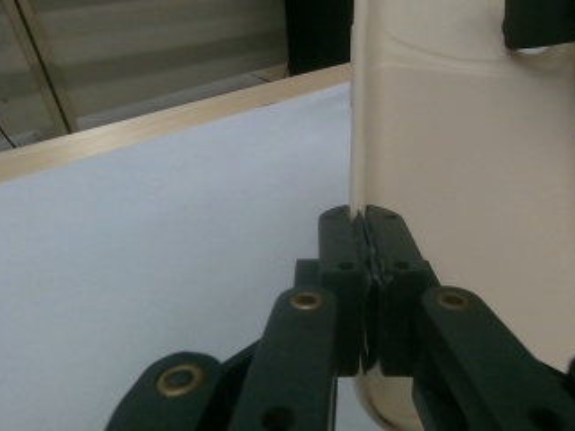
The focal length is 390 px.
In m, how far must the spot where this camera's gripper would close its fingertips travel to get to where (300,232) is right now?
0.158

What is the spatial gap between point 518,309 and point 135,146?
1.112ft

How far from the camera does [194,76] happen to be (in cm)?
156.8

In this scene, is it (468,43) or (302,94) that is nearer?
(468,43)

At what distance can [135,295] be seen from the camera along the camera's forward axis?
22.8 cm

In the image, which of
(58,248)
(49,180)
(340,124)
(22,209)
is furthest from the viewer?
(340,124)

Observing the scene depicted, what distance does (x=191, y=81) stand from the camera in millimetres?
1573

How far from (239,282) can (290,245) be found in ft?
0.145

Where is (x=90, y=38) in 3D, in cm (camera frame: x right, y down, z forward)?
(-62.3, -56.4, 128.3)

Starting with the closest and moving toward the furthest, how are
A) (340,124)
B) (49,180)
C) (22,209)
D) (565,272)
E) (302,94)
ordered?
(565,272)
(22,209)
(49,180)
(340,124)
(302,94)

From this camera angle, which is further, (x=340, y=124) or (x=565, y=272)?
(x=340, y=124)

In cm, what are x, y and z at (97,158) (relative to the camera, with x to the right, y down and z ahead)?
(-16.1, -4.8, 34.5)

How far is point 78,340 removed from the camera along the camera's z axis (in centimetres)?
20.6

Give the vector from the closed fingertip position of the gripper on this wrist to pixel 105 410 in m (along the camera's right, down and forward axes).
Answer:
(-0.100, 0.080, 0.067)

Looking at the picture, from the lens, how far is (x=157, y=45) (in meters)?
1.419

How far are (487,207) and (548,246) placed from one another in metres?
0.022

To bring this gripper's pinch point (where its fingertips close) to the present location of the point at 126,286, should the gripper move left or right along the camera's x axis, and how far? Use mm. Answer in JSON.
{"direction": "left", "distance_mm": 112}

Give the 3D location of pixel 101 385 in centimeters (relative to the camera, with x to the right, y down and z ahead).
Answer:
(-8.6, 7.9, 18.7)

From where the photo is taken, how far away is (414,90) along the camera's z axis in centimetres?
11.3

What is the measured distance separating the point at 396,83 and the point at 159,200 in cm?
22.6

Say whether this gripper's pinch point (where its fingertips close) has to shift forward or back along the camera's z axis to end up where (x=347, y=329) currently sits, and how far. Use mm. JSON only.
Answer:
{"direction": "back", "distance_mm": 39}

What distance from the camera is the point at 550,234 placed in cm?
10.8

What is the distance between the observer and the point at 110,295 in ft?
0.751

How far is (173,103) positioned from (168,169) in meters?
1.349

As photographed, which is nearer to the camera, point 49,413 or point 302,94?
point 49,413

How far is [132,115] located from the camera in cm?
149.4

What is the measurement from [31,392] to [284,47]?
1.780 meters
